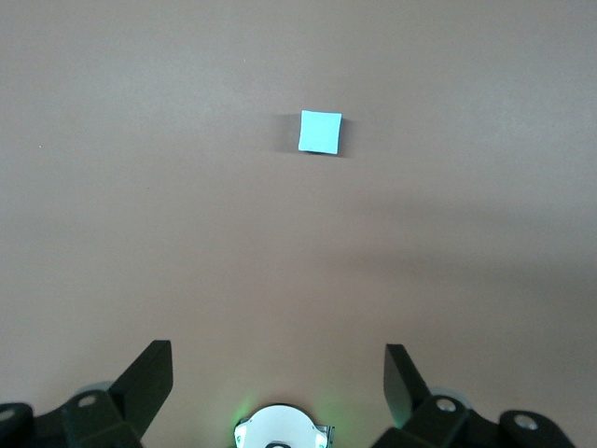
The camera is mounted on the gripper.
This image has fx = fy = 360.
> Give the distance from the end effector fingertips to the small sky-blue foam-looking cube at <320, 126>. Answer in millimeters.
About 439 mm from the small sky-blue foam-looking cube at <320, 126>.
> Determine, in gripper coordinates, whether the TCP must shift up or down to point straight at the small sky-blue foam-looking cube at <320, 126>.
In the gripper's own frame, pointing straight at the small sky-blue foam-looking cube at <320, 126> requires the gripper to move up.
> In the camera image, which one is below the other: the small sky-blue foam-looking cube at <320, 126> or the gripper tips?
In the camera image, the gripper tips are below the small sky-blue foam-looking cube at <320, 126>.
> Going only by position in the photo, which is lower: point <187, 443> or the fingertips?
Point <187, 443> is lower in the photo.
